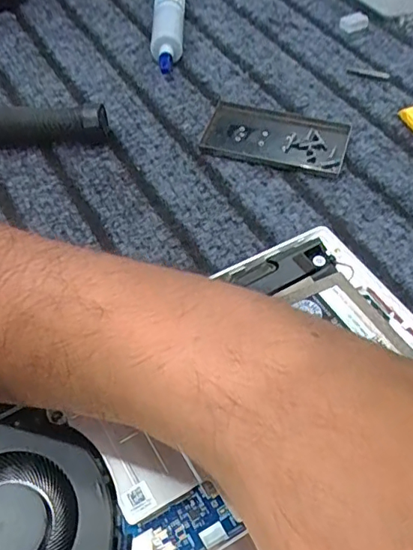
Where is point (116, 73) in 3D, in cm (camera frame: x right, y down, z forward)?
(-6.0, -13.3, 35.0)

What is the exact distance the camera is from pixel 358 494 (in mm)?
93

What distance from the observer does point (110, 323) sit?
0.365ft

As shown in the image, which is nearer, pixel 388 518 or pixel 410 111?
pixel 388 518

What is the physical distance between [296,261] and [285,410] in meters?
0.13

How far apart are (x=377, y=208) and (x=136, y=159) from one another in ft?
0.45

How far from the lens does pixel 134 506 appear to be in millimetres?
161

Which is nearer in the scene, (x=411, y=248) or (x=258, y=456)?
(x=258, y=456)

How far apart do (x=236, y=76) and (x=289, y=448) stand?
29.4 centimetres

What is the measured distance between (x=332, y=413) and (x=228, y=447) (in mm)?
22

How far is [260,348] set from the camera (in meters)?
0.10

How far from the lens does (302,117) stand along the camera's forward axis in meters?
0.31

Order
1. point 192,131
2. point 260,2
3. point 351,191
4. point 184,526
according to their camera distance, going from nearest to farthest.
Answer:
1. point 184,526
2. point 351,191
3. point 192,131
4. point 260,2

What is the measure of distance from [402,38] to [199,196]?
0.640 feet

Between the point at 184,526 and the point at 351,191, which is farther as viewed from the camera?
the point at 351,191

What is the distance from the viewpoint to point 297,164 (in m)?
0.29

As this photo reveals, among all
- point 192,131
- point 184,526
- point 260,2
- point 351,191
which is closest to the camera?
point 184,526

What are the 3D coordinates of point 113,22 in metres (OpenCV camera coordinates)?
(-0.068, -0.182, 0.388)

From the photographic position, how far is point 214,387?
9.9 centimetres

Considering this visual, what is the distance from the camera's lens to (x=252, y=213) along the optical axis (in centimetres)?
27.0

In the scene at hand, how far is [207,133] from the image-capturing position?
1.015ft

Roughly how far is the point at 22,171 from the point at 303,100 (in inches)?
6.84

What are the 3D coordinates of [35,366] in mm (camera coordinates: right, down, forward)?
(-42, 22, 121)
